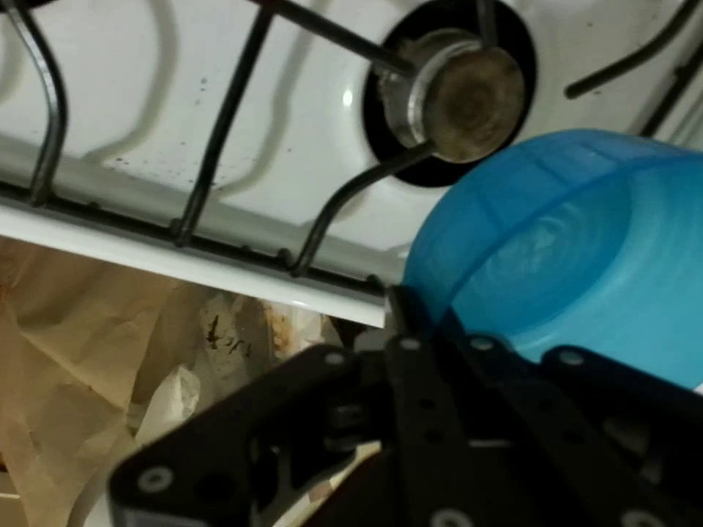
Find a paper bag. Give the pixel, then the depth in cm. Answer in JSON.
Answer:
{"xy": [54, 380], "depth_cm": 40.9}

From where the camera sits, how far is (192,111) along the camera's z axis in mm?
254

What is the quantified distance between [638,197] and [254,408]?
147 mm

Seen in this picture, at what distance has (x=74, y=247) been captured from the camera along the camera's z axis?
242 mm

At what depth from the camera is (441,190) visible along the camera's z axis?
1.037 ft

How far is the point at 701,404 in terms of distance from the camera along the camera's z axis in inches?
4.28

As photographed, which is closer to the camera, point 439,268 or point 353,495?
point 353,495

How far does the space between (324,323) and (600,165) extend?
0.42 metres

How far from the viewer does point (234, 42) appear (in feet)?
0.80

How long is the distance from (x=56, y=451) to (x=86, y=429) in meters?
0.04

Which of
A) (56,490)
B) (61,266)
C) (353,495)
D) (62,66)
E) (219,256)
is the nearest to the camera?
(353,495)

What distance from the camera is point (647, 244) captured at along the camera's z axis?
0.19 m

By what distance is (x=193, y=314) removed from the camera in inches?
19.21

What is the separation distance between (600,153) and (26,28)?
0.18 m

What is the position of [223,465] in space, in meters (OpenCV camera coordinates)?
(-0.021, 0.033, 0.087)

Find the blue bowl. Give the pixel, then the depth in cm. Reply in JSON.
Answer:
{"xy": [593, 260], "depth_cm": 20.0}

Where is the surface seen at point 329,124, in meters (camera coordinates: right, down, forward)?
(-0.012, -0.072, 0.278)

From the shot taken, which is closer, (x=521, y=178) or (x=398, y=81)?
(x=521, y=178)

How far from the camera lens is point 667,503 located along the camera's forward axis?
0.08 metres
